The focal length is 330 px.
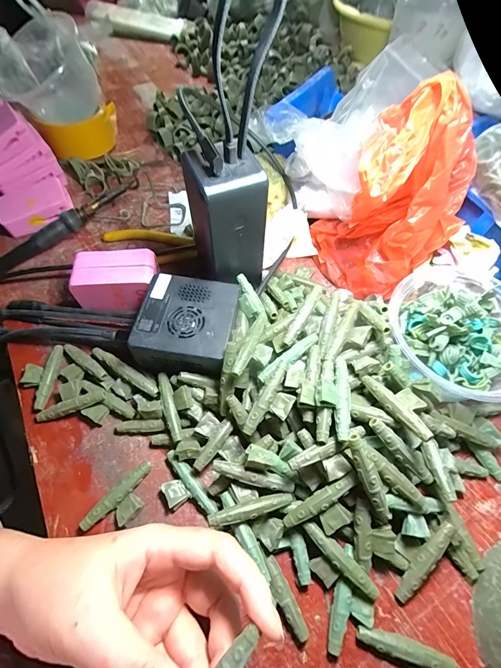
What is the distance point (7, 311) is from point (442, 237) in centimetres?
39.5

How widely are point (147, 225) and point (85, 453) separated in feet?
0.813

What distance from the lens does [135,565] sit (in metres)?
0.176

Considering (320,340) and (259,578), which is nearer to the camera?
(259,578)

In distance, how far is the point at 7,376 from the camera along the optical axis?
797 mm

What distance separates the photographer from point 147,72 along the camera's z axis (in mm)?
568

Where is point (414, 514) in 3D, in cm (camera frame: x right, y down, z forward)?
(10.7, 11.9, 21.5)

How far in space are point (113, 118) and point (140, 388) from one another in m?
0.391

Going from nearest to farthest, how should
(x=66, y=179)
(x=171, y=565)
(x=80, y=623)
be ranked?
(x=80, y=623) < (x=171, y=565) < (x=66, y=179)

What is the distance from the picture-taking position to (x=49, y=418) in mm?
257

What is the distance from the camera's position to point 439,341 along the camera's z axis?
0.795 ft

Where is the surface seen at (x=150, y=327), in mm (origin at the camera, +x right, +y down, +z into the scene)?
(-76, -5, 251)

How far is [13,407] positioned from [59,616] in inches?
34.75

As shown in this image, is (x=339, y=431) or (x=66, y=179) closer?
(x=339, y=431)

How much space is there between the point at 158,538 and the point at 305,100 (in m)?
0.481

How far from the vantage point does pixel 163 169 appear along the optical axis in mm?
433

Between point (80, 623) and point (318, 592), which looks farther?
point (318, 592)

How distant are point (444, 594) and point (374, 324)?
182mm

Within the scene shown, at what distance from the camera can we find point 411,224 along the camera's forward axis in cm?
26.2

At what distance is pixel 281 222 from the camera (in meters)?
0.351

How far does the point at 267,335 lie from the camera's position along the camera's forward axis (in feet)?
0.834

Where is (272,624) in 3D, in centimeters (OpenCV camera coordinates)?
(1.0, 13.6, 15.3)

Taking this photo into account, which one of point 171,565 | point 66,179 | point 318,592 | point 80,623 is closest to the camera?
point 80,623
